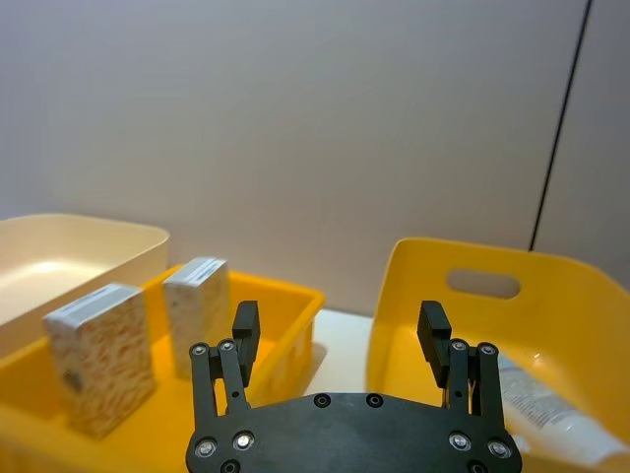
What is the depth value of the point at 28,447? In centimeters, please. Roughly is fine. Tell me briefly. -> The range from the camera to the point at 28,447 is 21 centimeters.
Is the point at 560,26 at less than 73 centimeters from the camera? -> yes
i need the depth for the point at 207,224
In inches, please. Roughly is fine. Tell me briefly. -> The point at 207,224 appears at a camera distance of 21 inches.
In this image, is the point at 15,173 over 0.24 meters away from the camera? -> yes
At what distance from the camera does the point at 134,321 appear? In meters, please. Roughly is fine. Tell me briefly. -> From the lens, the point at 134,321 is about 0.31 meters away.
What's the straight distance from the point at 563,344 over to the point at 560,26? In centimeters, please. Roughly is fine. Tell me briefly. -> A string stretched from the point at 563,344 to the point at 560,26 would measure 32 centimeters.
